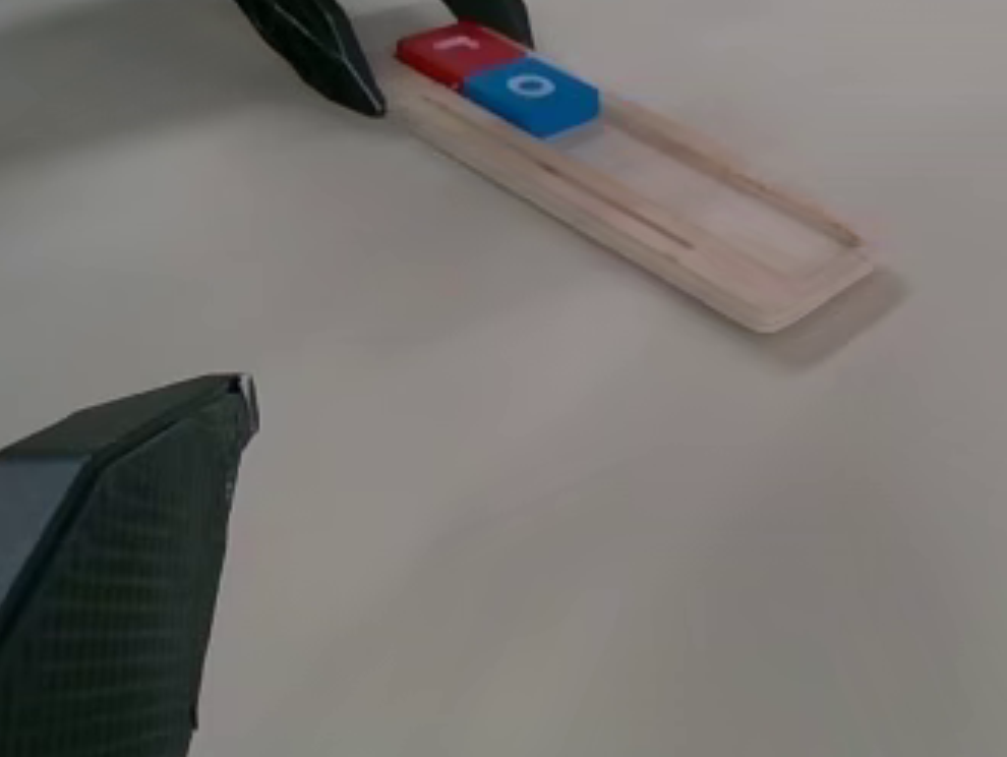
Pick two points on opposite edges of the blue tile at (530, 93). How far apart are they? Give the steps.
Physical span ~ 3.5 cm
Endpoints: (485, 71), (586, 121)
Apparent span = sqrt((586 - 485)**2 + (121 - 71)**2) = 113 px
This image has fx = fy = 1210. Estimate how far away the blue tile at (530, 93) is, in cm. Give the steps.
Distance from the camera = focal length * physical span / apparent span = 1210 * 3.5 / 113 = 37.5 cm
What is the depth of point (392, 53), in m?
0.40
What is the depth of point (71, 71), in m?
0.38
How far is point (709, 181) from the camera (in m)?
0.35
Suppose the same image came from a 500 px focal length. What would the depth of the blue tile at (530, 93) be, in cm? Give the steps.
Distance from the camera = focal length * physical span / apparent span = 500 * 3.5 / 113 = 15.5 cm
